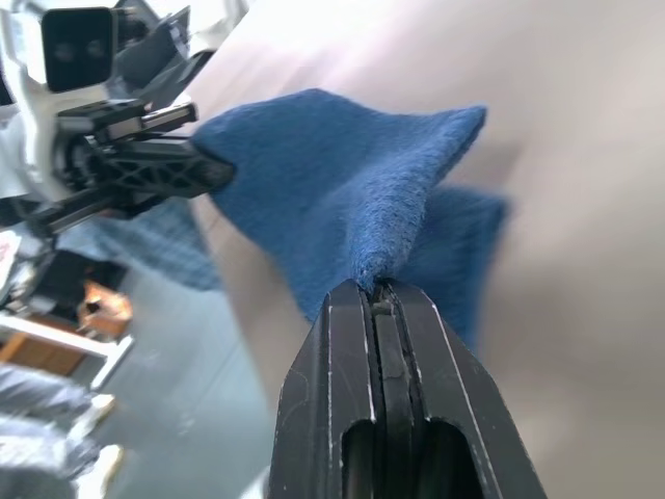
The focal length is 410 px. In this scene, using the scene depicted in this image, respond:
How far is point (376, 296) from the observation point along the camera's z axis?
84mm

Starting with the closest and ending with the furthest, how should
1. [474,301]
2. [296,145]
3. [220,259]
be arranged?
[474,301]
[296,145]
[220,259]

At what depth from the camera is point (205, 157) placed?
0.656ft

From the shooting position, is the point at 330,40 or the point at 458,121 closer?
the point at 458,121

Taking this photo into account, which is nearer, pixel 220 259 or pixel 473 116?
pixel 473 116

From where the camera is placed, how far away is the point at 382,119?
0.602 feet

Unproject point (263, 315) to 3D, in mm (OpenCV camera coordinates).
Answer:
(-35, 37, 227)

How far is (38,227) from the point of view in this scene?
202 millimetres

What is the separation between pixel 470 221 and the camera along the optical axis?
15.3cm

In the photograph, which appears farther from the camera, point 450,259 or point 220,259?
point 220,259

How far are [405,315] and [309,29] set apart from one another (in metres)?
0.417

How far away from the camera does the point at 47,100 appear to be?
0.214 metres

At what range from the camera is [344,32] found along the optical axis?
1.152 ft

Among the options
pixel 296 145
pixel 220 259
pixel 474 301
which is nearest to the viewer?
pixel 474 301

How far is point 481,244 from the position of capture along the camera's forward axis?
0.149 meters

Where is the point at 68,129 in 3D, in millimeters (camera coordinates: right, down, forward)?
(-141, -66, 219)

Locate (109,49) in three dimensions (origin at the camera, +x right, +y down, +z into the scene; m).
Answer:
(-0.118, -0.108, 0.217)

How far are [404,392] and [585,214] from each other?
12.1 centimetres

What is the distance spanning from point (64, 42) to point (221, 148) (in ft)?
0.309

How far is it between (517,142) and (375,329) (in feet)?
0.460

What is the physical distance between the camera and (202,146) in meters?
0.201

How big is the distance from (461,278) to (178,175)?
150 mm

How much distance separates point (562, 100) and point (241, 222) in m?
0.156
